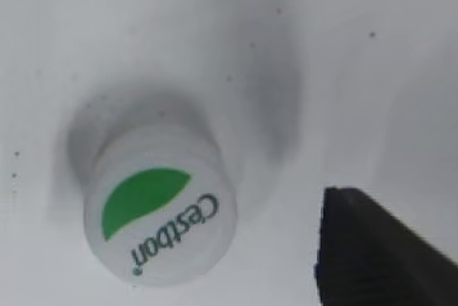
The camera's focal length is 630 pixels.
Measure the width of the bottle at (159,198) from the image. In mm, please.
29 millimetres

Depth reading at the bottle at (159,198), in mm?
119 millimetres

